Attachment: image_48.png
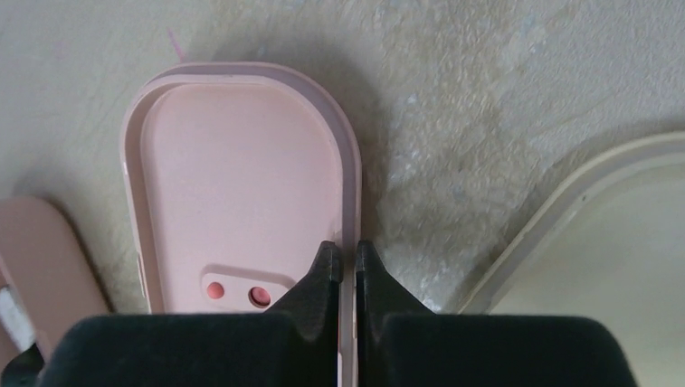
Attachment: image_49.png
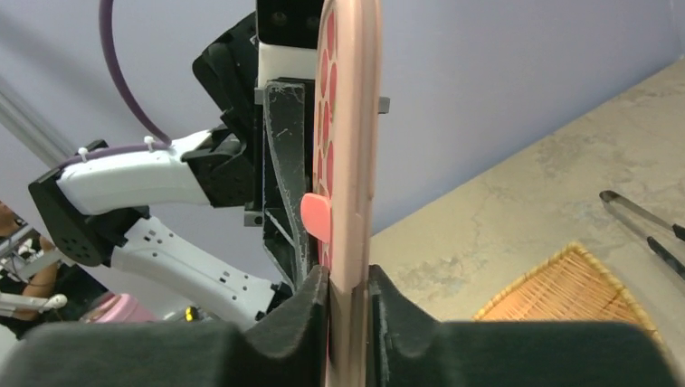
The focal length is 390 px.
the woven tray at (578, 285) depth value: 17 inches
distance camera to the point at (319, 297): 4 inches
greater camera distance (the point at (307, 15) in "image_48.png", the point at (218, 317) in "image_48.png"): The point at (307, 15) in "image_48.png"
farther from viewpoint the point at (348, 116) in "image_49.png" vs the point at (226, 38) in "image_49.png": The point at (226, 38) in "image_49.png"
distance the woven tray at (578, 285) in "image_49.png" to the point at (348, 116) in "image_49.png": 18 inches
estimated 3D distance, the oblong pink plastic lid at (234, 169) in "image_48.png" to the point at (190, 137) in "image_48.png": 1 inch
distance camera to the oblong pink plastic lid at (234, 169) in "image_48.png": 6 inches
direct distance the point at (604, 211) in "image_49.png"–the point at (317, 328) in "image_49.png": 23 inches
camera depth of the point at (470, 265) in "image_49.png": 23 inches
